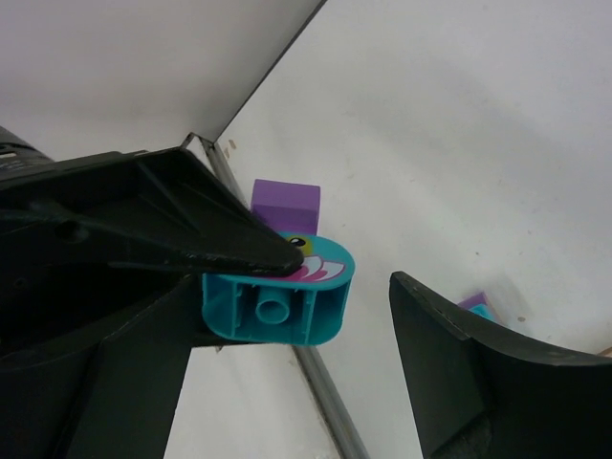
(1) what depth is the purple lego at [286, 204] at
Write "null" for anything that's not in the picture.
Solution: 17.5 cm.
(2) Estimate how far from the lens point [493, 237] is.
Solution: 36.0 cm.
